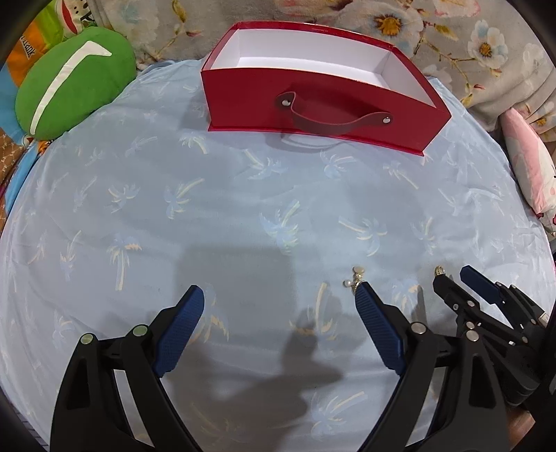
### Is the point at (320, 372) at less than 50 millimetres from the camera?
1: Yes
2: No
2

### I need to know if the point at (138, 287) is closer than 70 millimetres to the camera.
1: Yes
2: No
2

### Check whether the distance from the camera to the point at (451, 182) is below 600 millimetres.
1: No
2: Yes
2

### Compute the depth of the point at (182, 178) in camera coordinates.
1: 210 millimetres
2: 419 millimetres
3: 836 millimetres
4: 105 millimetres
1

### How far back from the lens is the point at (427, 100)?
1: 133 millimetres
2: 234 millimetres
2

